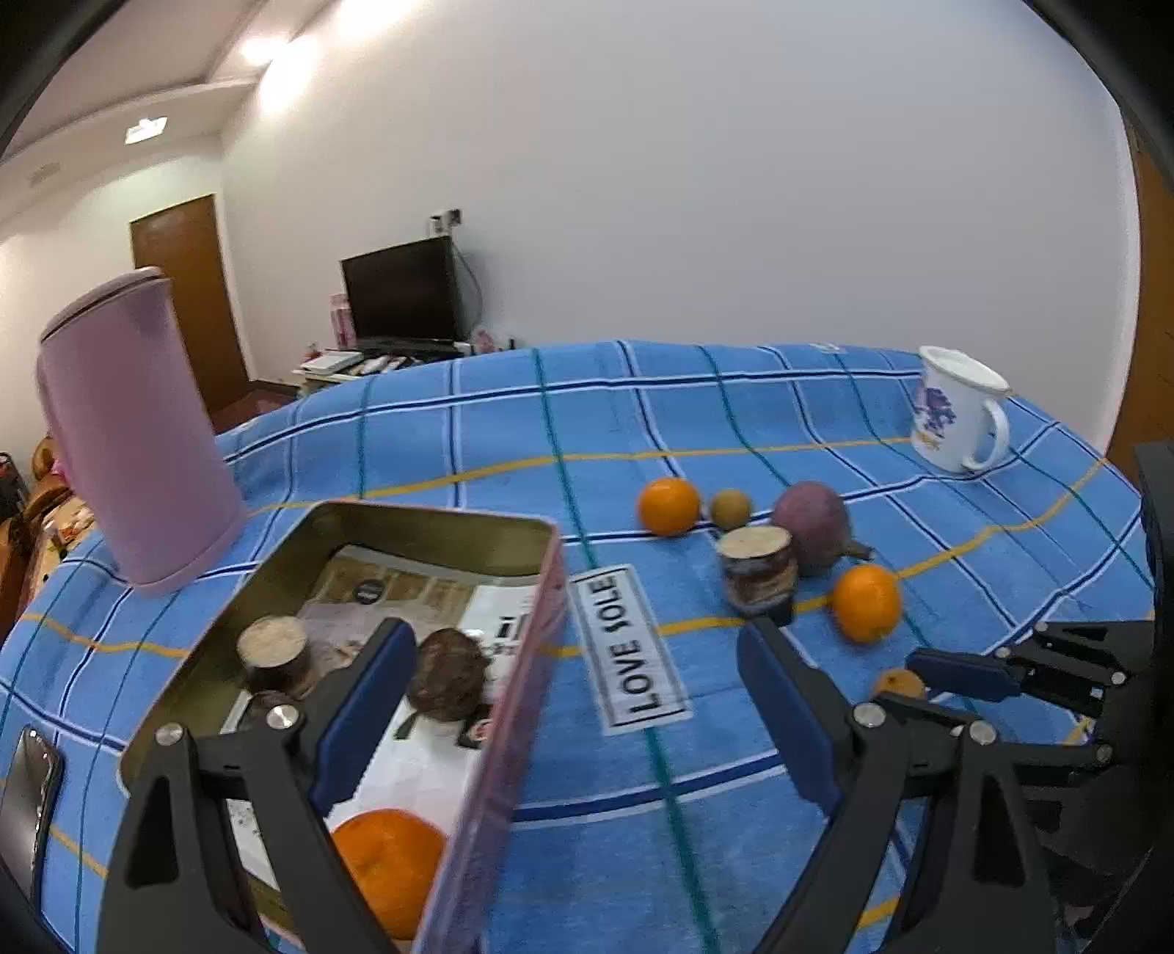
[INFO] the round orange fruit at (670, 501) - width: 0.039 meters
[INFO] point-to-point distance the blue checked cloth at (674, 836)–the tray at (499, 548): 0.158 meters
[INFO] nearest to cam (the tray|the blue checked cloth): the blue checked cloth
